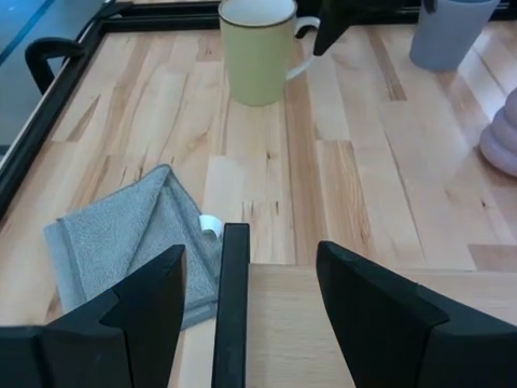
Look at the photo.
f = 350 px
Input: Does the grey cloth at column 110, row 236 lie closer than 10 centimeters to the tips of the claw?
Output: No
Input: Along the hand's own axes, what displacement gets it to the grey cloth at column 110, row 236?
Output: 11.8 centimeters left, then 9.9 centimeters down, then 21.5 centimeters forward
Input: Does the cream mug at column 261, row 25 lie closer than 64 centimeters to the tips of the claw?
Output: Yes
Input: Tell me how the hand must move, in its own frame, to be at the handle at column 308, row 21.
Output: 10.4 centimeters right, then 11.6 centimeters up, then 39.7 centimeters forward
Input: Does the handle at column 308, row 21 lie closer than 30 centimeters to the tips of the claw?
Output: No
